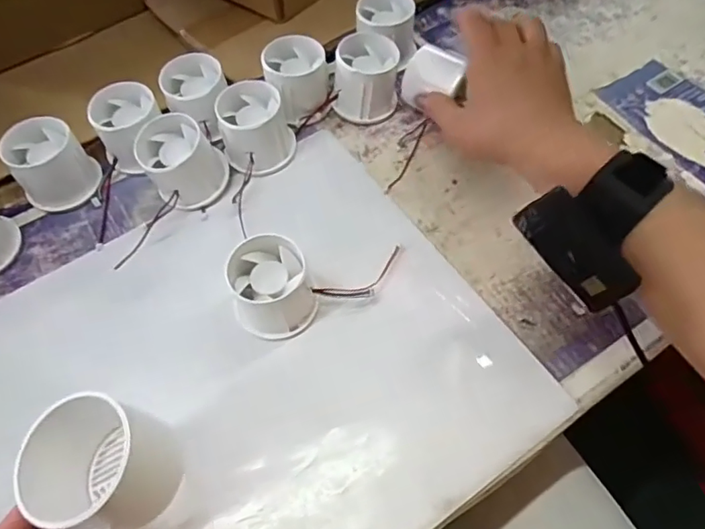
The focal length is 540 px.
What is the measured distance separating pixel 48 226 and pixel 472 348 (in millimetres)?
335

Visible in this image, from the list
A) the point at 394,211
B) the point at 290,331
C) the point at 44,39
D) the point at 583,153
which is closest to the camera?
the point at 583,153

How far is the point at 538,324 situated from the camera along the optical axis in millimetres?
365

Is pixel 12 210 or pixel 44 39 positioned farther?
pixel 44 39

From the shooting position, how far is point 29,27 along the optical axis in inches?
19.71

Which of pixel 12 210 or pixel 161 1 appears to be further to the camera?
pixel 161 1

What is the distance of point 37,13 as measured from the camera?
0.500 meters

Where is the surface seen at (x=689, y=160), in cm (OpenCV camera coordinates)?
(27.5, -8.5, 43.7)

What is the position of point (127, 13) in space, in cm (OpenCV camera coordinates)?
(-23.3, -26.0, 55.3)

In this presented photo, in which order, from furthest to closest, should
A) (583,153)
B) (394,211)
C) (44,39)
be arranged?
1. (44,39)
2. (394,211)
3. (583,153)

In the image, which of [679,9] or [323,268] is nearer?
[323,268]

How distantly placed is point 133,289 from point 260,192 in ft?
0.394

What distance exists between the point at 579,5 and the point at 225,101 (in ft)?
1.252

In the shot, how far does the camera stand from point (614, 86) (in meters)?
0.484

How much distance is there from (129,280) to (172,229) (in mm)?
56

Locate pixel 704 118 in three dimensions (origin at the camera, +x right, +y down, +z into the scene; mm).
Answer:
(303, -126, 461)

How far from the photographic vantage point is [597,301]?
295 millimetres

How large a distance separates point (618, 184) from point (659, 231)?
0.037 m

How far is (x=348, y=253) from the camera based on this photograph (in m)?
0.392

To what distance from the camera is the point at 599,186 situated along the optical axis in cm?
30.3

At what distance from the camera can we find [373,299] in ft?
1.240

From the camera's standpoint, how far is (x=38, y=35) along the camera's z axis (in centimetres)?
51.0

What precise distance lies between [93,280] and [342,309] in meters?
0.170
